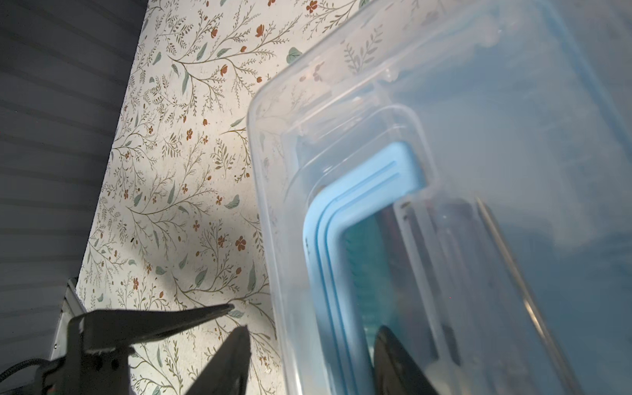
- Could you estimate how far point 212,17 is from the camera?
A: 398 millimetres
B: 108 millimetres
C: 207 millimetres
- A
- Let me know whether point 317,47 is farther from the camera than 100 millimetres.
A: No
B: Yes
- B
- What depth does the camera see point 174,210 at?
A: 389 millimetres
B: 244 millimetres
- A
- Tell me how far into the scene point 133,186 sits, measured from the camera.
A: 287 millimetres
B: 773 millimetres
C: 175 millimetres
D: 471 millimetres
- D
- Straight-line distance, point 133,186 to point 212,17?
A: 309 millimetres
B: 179 millimetres
- A
- Which is the more faraway one, point 245,120 or point 268,293?
A: point 268,293
B: point 245,120
- B
- Checking: how far is point 245,120 from point 268,293?
A: 198 millimetres
B: 606 millimetres
C: 1061 millimetres
D: 346 millimetres
- A
